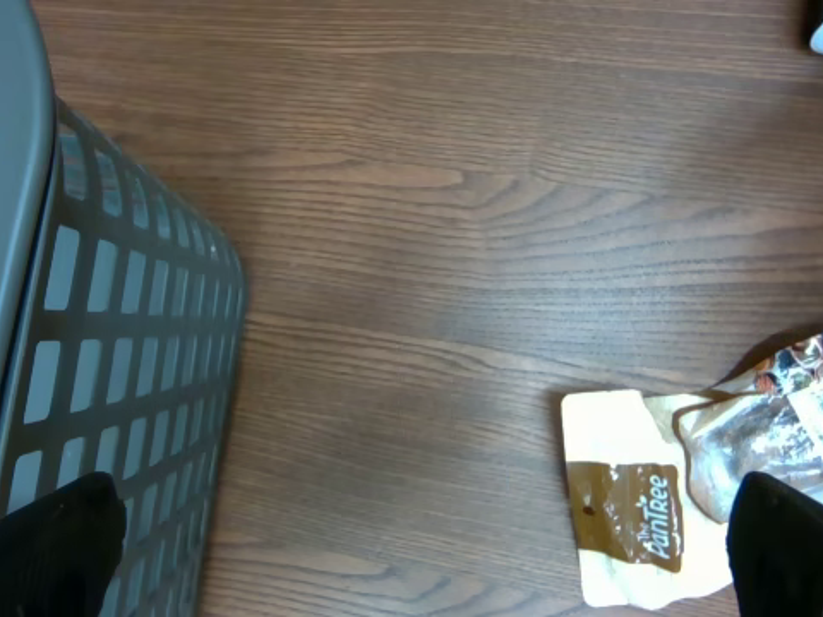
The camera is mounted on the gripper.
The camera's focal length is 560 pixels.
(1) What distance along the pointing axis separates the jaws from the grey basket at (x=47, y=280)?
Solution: Around 80 mm
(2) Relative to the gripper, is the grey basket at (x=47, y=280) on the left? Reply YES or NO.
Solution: YES
